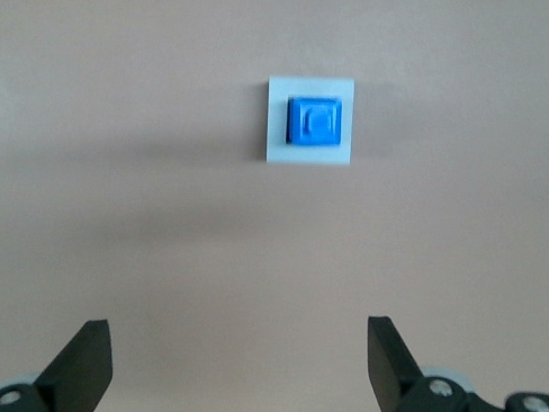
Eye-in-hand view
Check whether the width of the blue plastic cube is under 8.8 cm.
yep

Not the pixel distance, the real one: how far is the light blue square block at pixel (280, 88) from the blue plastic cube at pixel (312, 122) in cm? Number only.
6.3

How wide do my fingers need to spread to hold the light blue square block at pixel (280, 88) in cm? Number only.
9.1

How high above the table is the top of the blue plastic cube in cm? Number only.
12.3

